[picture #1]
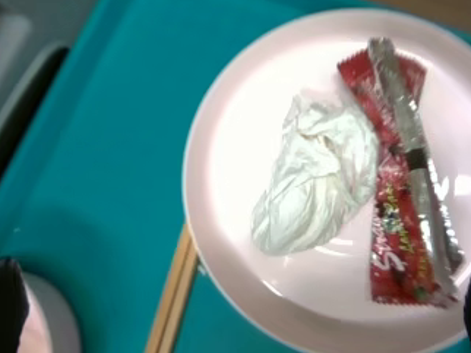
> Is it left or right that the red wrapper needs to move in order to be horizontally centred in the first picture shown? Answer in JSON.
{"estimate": "left"}
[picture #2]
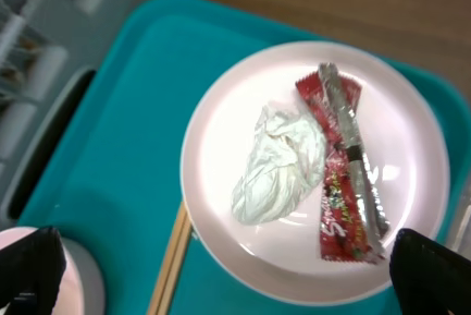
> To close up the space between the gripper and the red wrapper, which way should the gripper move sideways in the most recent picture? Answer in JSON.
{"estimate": "right"}
